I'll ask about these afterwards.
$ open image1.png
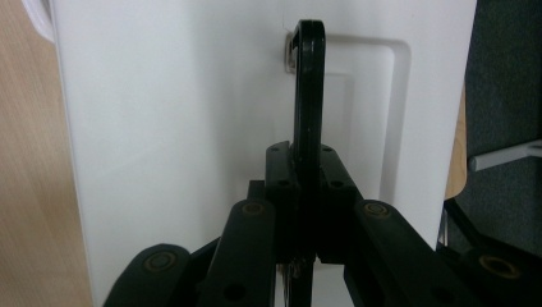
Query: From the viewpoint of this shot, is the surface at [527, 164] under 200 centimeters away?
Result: Yes.
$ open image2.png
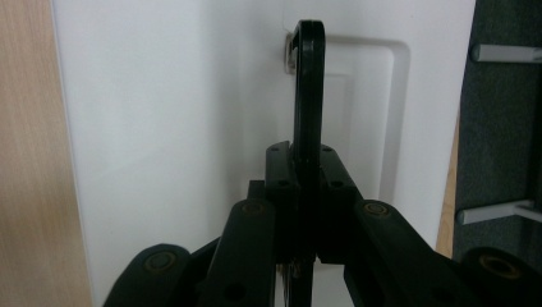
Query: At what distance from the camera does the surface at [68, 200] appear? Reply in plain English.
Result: I'd say 26.1 centimeters.
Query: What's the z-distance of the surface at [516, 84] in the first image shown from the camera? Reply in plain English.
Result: The surface at [516, 84] in the first image shown sits about 126.4 centimeters away.
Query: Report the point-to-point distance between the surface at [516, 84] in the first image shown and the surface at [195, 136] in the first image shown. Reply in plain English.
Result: Just about 163.9 centimeters.
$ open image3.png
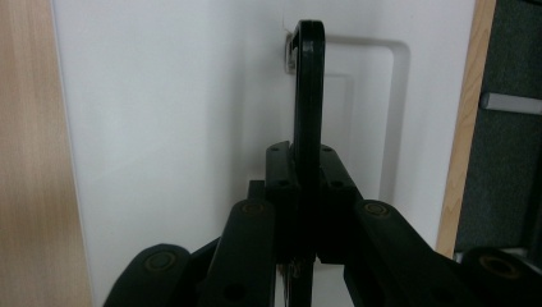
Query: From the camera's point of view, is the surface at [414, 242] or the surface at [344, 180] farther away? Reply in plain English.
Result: The surface at [344, 180] sits farther back.
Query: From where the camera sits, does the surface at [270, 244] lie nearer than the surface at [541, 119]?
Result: Yes.
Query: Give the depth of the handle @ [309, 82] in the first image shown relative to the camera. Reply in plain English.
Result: 7.8 centimeters, roughly.
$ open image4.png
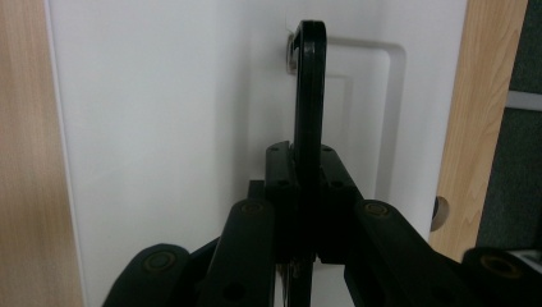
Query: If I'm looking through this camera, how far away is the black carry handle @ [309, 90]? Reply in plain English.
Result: The black carry handle @ [309, 90] sits about 7.9 centimeters away.
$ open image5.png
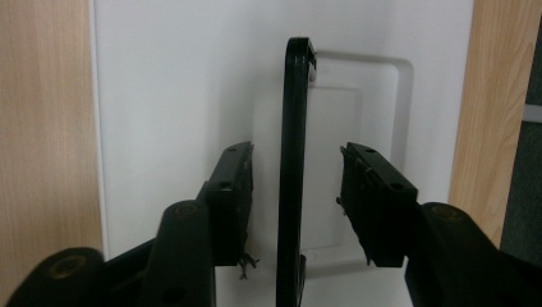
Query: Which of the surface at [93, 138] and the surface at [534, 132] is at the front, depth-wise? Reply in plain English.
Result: The surface at [93, 138] is closer.
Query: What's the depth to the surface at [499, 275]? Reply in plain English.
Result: 5.2 centimeters from the camera.
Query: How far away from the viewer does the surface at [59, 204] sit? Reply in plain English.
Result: It's 23.9 centimeters away.
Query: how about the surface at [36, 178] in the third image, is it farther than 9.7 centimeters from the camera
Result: Yes.
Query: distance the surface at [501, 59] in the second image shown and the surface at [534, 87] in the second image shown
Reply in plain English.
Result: Around 31.0 centimeters.
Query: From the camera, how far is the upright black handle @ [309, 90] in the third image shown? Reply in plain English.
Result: The upright black handle @ [309, 90] in the third image shown sits about 7.9 centimeters away.
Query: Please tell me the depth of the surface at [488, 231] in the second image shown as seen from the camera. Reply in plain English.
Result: Close to 137.7 centimeters.
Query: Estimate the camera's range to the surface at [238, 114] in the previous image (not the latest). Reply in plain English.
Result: Maybe 15.5 centimeters.
